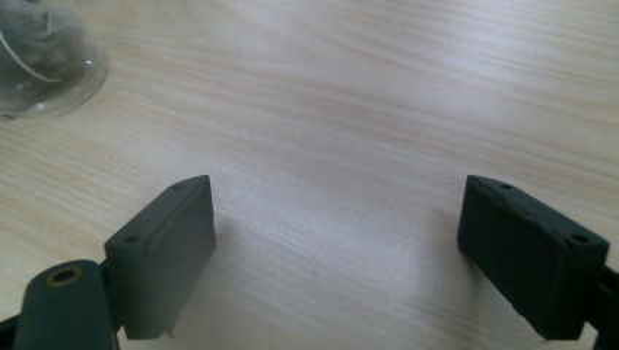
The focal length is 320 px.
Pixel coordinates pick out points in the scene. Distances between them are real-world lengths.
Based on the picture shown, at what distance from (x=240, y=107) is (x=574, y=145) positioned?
14.1 centimetres

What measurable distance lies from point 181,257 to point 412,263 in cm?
7.3

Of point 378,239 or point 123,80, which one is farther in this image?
point 123,80

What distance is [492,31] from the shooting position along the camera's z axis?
16.3 cm

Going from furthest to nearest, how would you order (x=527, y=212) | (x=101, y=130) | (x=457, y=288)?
(x=101, y=130), (x=457, y=288), (x=527, y=212)

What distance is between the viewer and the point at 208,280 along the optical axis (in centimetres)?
10.4

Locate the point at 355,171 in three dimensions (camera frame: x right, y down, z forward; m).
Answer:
(0.018, -0.001, 0.124)

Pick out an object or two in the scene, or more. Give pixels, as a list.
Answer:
- cup (40, 59)

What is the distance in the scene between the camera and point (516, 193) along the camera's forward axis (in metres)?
0.079

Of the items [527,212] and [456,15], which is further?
[456,15]

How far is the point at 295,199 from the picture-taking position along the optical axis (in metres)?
0.118

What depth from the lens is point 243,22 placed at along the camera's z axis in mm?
166

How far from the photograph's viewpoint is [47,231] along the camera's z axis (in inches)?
4.41

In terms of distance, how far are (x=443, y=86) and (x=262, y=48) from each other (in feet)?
0.289

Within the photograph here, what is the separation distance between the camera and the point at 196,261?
82 millimetres

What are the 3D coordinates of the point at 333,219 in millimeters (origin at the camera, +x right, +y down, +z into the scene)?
(9, 16, 114)

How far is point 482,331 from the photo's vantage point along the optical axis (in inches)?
3.82
